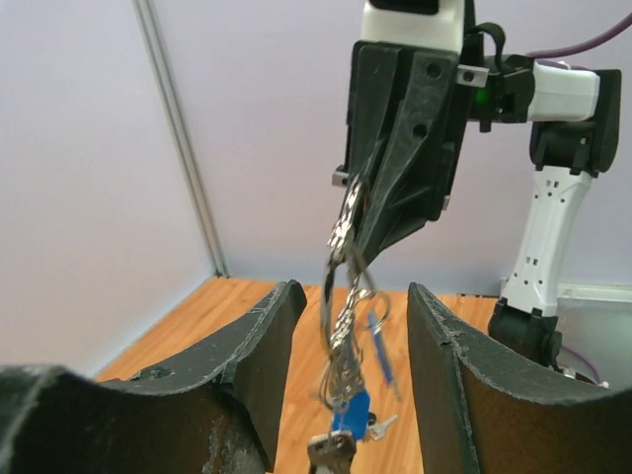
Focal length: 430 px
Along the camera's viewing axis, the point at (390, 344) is 77 cm out.
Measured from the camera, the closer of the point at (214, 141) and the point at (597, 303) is the point at (597, 303).
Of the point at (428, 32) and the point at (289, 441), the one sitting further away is the point at (289, 441).
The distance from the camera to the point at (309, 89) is 88 cm.
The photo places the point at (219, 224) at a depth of 113 cm.
